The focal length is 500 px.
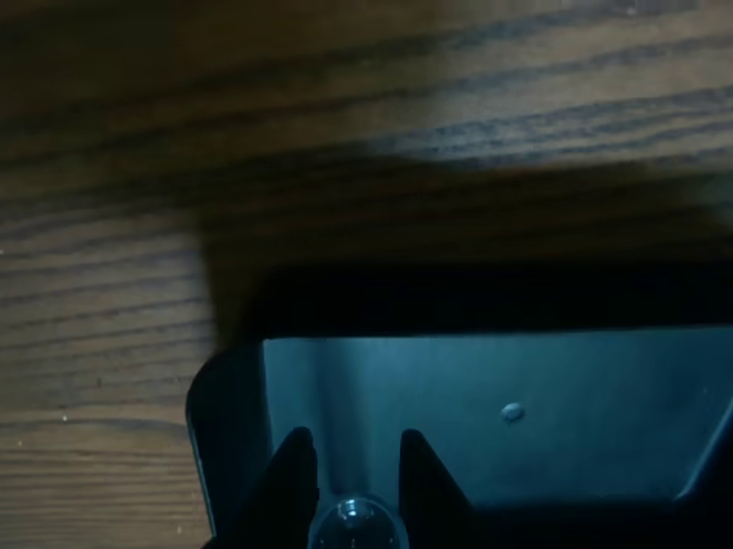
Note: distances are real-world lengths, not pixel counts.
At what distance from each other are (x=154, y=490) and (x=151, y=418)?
0.035 meters

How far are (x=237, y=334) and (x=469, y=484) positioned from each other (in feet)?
0.347

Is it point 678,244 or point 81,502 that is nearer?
point 678,244

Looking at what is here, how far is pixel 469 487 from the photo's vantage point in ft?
0.599

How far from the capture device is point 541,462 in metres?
0.180

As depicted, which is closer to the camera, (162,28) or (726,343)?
(162,28)

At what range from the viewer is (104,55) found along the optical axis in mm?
106

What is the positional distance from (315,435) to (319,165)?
3.47 inches

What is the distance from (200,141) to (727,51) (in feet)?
0.422

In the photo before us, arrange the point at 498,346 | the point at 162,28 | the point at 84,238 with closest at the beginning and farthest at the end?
the point at 162,28
the point at 84,238
the point at 498,346

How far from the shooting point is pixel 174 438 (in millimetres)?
161

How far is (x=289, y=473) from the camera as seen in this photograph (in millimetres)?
77

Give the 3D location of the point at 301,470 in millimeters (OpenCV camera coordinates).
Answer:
(-11, 32, 80)

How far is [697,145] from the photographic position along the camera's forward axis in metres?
0.130

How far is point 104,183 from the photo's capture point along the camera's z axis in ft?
0.390

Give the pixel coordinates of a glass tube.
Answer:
[355,528]

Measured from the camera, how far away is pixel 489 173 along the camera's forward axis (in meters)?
0.127

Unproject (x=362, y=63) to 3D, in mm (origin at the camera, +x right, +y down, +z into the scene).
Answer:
(-1, -48, 112)
